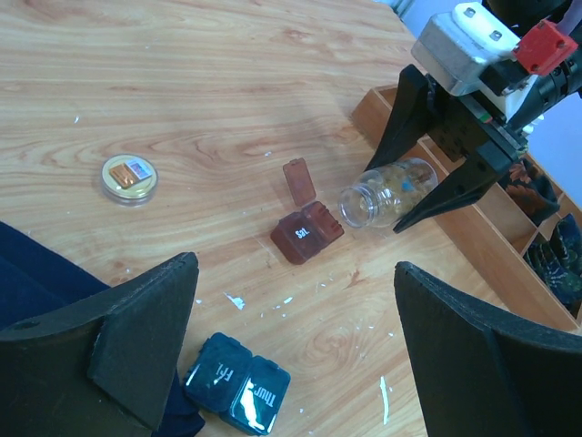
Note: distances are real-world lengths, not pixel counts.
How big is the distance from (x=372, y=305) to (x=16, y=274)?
255 mm

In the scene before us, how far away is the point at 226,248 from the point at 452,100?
19.7cm

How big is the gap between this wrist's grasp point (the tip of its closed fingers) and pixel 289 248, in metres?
0.140

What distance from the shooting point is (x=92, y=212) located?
0.805 ft

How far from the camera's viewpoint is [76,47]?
12.40 inches

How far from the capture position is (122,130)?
292 millimetres

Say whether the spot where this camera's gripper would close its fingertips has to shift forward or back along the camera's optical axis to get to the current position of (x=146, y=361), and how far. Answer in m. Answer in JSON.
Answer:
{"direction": "back", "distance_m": 0.047}

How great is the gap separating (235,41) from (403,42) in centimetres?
41.5

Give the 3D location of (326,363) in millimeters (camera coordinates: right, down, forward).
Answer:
(22, 107, 267)

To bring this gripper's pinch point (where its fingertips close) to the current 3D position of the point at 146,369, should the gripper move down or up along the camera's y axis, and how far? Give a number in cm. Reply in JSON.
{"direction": "down", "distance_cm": 2.4}

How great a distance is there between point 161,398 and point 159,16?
1.352ft

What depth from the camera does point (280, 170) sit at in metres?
0.352

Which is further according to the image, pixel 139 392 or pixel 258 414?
pixel 258 414

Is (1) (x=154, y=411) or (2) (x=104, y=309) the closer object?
(2) (x=104, y=309)

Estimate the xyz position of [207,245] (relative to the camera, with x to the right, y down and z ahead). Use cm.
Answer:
(-6.8, 1.8, 27.4)

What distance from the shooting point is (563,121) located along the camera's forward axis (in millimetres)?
668

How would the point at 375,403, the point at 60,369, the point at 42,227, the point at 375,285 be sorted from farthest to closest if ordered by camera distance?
the point at 375,285
the point at 375,403
the point at 42,227
the point at 60,369

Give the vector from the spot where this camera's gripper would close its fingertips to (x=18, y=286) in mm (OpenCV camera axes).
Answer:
(-121, 10, 5)

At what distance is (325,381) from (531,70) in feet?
0.754

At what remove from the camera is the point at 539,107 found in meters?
0.251

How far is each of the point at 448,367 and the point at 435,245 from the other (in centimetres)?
33.0

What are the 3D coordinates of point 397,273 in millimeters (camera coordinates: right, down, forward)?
(42, 21, 146)

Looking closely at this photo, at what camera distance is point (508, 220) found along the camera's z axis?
17.71 inches

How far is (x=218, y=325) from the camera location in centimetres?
24.6

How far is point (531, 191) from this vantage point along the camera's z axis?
16.72 inches

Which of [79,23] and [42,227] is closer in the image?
[42,227]

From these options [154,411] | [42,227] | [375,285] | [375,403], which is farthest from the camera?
[375,285]
